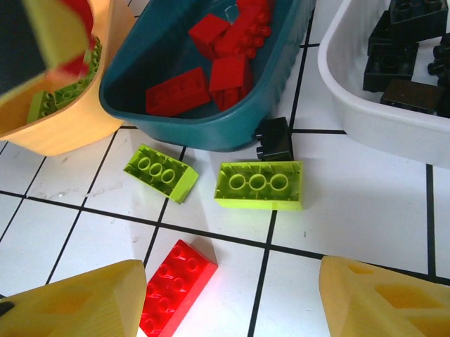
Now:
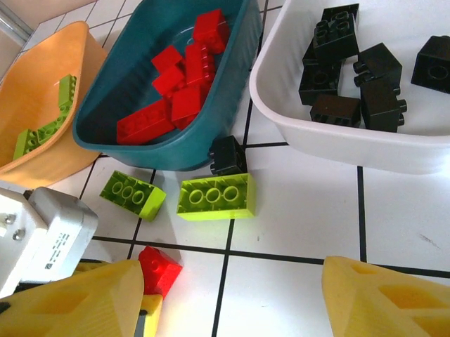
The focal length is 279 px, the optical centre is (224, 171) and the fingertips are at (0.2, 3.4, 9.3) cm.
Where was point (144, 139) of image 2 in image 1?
[176, 110]
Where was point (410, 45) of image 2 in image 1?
out of view
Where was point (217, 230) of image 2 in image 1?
[257, 220]
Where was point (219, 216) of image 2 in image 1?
[262, 206]
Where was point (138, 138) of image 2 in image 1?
[170, 109]
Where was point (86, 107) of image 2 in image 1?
[115, 69]
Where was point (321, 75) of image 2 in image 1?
[392, 58]
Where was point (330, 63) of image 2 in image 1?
[404, 45]
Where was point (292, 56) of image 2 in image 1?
[358, 34]
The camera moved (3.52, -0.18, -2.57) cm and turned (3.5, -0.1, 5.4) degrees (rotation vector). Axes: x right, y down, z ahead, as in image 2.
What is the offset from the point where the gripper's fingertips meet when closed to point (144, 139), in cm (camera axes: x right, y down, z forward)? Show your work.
Same point in image 1: (176, 110)
Lens distortion: small
Without the rotation = (176, 110) rotated by (-3.5, 0.1, -5.4) degrees = (172, 132)
Shift in x = 172 - 144 = 28 px
Pixels from centre = 172 - 224 = -52 px
Depth = (focal length × move right - pixels from centre × move ahead) / shift = (279 × 3.52 - (-52) × (-2.57)) / 28 = (982.08 - 133.64) / 28 = 848.44 / 28 = 30.3 cm
Right of the camera = (x - centre x) × depth / focal length = (144 - 224) × 30.3 / 279 = -8.7 cm
Down from the camera = (y - centre y) × depth / focal length = (139 - 171) × 30.3 / 279 = -3.5 cm
Offset = (right, down, depth) - fingertips = (-8.7, -3.5, 30.3) - (0.2, 3.4, 9.3) = (-8.9, -6.9, 21.0) cm
Between the fingers? no
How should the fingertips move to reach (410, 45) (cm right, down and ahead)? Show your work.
Same point in image 1: out of view, so can't triangulate
Depth ≈ 24.0 cm
Right of the camera ≈ 16.3 cm
Down from the camera ≈ -11.0 cm
Offset = (right, down, depth) - fingertips = (16.3, -11.0, 24.0) - (0.2, 3.4, 9.3) = (16.1, -14.4, 14.7) cm
Between the fingers? no
